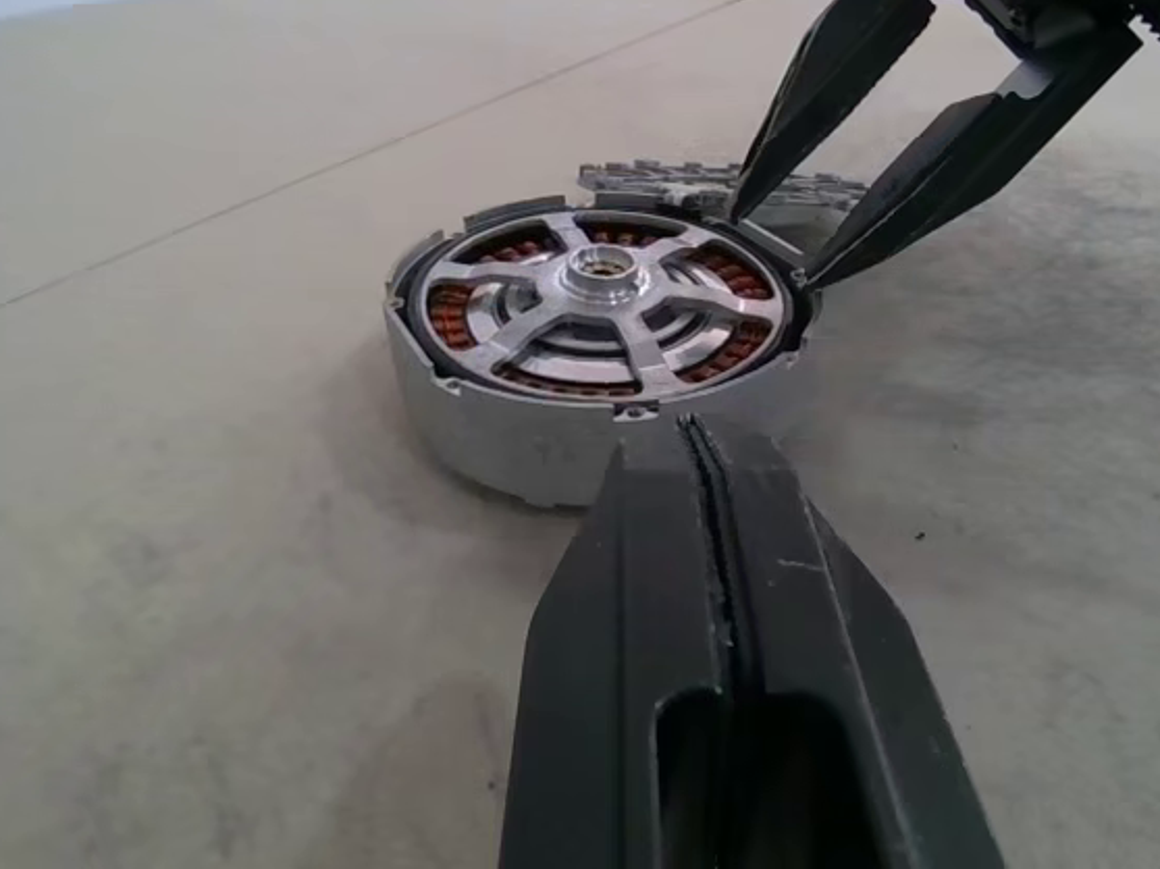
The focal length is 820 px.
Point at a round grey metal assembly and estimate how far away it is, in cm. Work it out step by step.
Location: (551, 329)
Edges: (391, 352), (799, 352)
Apparent span = 799 − 391 = 408 px
Real span ≈ 7.9 cm
Depth = focal length × real span ÷ apparent span = 820 × 7.9 ÷ 408 = 15.9 cm
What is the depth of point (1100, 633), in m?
0.13
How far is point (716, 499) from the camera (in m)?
0.07
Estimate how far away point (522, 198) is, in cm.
27.5
